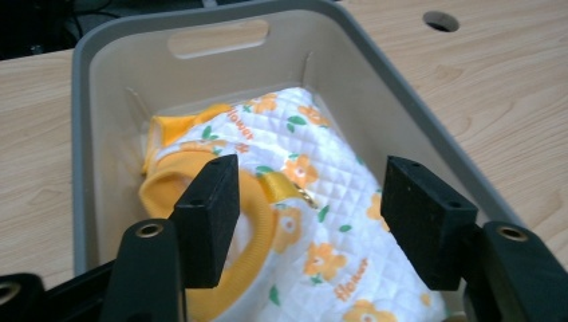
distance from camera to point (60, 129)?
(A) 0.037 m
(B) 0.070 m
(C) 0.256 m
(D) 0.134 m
C
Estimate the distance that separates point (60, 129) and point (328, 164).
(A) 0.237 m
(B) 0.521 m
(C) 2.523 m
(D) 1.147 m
A
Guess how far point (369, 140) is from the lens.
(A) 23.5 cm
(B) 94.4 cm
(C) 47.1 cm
A
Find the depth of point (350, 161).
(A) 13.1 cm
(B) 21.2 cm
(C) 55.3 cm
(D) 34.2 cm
B
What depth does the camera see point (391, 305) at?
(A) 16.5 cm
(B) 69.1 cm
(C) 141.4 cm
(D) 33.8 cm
A
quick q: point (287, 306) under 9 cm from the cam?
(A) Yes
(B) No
B
